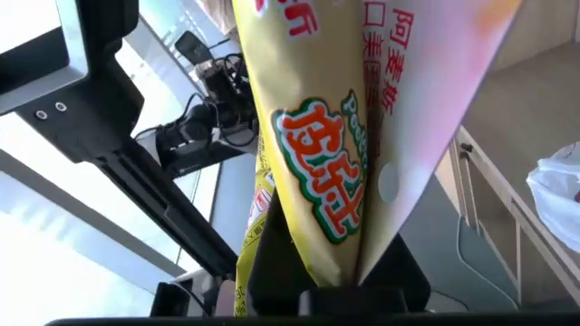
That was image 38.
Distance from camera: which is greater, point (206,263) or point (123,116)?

point (206,263)

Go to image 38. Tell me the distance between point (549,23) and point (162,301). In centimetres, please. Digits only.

105.1

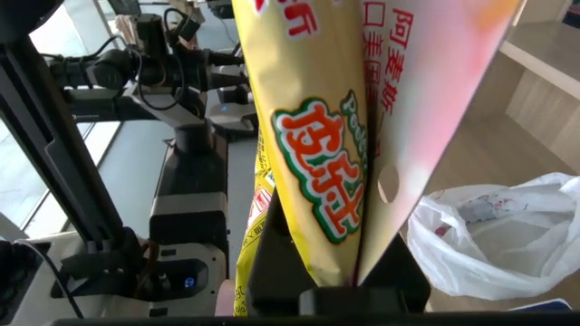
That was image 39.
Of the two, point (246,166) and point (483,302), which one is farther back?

point (246,166)

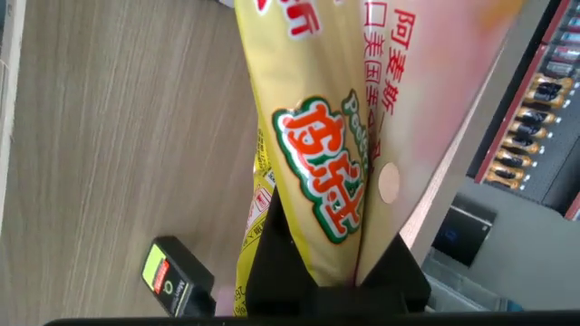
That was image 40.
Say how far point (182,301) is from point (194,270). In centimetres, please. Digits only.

3.6

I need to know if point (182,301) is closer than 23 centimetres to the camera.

No

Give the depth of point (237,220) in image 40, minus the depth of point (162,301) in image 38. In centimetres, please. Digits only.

-8.9

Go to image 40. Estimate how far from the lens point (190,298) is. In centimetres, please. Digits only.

34.4

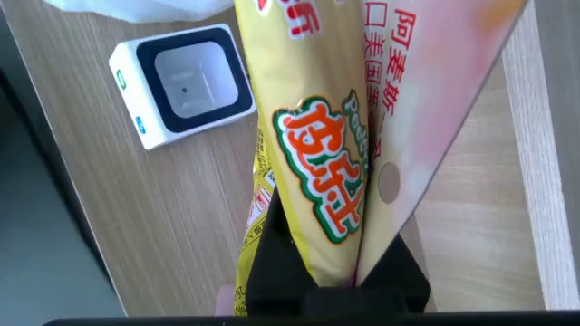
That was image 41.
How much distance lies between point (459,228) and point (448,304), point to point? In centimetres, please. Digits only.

15.5

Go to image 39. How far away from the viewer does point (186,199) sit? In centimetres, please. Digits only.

61.3

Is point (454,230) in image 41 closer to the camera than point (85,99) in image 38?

No

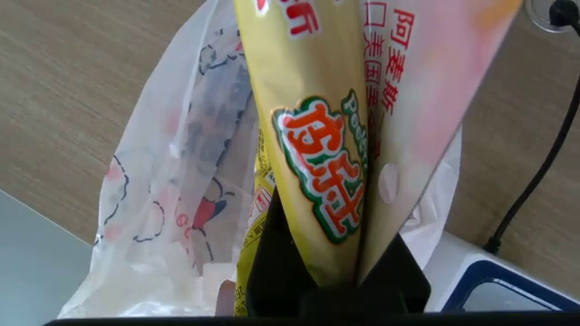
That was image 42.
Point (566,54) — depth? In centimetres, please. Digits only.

22.5

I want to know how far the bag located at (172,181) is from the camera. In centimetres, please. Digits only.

22.2

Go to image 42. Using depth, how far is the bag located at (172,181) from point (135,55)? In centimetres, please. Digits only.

11.0

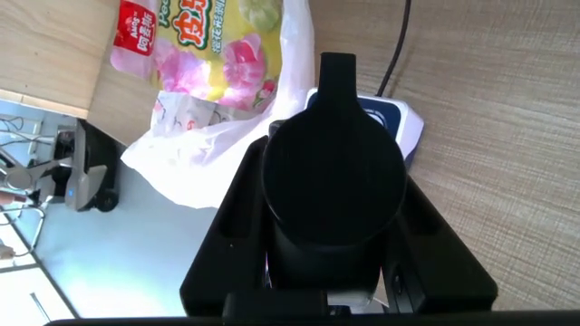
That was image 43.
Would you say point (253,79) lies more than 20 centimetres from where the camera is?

Yes

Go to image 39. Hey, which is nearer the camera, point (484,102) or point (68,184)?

point (68,184)

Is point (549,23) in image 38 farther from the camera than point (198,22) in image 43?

Yes

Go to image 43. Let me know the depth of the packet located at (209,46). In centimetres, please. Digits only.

29.3

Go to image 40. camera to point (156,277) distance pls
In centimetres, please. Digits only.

37.6

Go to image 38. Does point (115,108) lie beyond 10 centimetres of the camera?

Yes

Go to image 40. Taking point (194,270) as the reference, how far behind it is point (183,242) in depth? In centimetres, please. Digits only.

5.6

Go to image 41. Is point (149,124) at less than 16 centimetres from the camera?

No

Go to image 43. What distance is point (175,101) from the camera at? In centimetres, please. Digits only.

41.0

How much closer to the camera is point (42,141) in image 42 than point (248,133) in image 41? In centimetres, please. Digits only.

10.5

